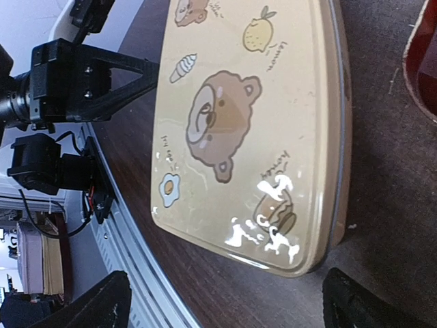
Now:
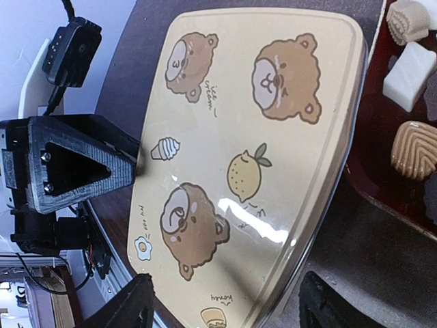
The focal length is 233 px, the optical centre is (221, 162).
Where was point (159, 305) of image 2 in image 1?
[161, 252]
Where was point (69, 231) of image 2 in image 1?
[72, 168]
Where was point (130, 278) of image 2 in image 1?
[132, 221]
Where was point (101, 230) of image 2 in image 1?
[106, 170]
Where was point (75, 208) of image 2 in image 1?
[81, 148]
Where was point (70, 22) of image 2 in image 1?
moved
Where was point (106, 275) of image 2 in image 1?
[105, 220]
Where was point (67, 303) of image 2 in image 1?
[58, 251]
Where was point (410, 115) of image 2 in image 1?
out of view
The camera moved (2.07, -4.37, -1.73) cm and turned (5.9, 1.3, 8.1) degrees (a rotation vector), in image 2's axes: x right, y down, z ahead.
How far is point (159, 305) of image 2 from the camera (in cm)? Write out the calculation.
In image 1: (161, 252)
Lens distortion: too large to triangulate
Depth ≈ 23.0 cm
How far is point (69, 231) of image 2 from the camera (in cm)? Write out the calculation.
In image 1: (72, 168)
Lens distortion: too large to triangulate
Depth ≈ 33.9 cm
